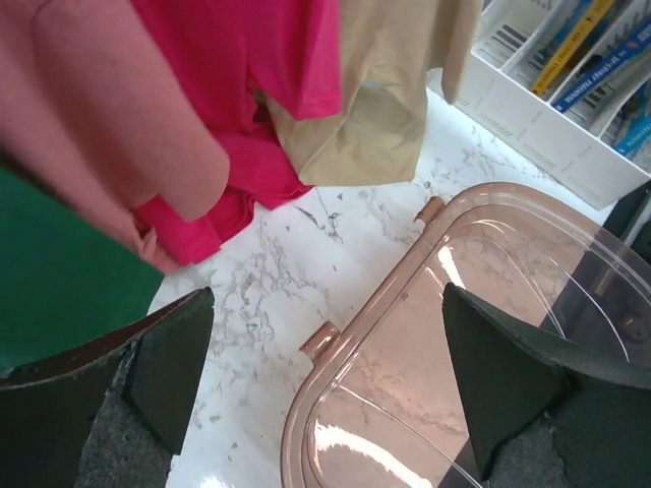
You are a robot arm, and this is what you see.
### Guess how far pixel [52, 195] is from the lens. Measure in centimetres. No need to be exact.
Approximately 22 centimetres.

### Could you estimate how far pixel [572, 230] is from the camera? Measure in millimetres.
449 millimetres, roughly.

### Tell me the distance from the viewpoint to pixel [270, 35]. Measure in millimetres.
Maybe 311 millimetres.

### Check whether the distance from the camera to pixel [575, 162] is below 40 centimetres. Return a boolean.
false

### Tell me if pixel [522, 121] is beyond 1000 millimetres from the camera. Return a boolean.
false

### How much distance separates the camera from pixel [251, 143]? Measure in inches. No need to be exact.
Maybe 20 inches.

